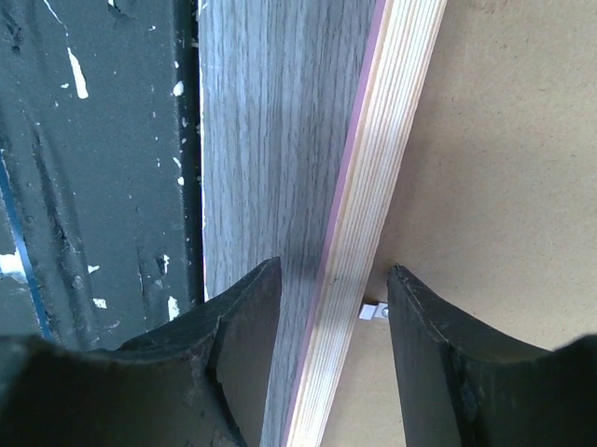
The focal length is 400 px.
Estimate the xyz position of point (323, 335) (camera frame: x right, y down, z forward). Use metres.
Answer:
(0.010, 0.042, 0.151)

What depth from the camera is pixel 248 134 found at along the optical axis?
0.448 ft

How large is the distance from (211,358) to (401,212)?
0.088 m

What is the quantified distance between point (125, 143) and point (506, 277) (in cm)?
14.7

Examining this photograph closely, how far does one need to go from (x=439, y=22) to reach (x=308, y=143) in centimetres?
5.5

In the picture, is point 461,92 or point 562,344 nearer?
point 461,92

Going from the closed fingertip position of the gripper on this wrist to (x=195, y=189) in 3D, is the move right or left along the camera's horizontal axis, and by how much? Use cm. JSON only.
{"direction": "left", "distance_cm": 4.8}

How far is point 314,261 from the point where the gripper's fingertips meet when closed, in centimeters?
1.2

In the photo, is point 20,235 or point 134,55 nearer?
point 134,55

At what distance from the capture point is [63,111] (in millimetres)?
135

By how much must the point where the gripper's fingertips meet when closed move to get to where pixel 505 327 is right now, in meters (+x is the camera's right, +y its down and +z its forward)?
(0.075, 0.027, 0.013)

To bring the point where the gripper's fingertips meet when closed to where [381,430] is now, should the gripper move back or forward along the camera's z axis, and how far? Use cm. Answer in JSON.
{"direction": "forward", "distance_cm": 4.5}

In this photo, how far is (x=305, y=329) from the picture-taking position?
0.577 feet

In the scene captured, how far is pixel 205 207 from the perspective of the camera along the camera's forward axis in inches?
5.90

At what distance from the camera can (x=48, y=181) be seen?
147mm

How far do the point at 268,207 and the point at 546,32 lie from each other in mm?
105

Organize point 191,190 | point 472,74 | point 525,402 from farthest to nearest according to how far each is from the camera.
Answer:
1. point 191,190
2. point 472,74
3. point 525,402

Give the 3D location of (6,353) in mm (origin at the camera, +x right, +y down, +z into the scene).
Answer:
(-24, 11, 36)

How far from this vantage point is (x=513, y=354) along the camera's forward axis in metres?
0.065

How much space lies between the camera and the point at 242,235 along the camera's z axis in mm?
155

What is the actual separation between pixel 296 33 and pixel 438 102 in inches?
1.90

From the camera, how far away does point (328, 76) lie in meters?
0.127

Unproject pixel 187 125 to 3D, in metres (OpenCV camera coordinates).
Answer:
(-0.036, -0.032, 0.137)

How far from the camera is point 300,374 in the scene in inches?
6.46

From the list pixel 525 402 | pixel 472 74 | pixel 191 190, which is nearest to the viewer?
pixel 525 402

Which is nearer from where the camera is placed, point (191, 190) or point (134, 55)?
point (134, 55)

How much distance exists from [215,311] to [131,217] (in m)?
0.073
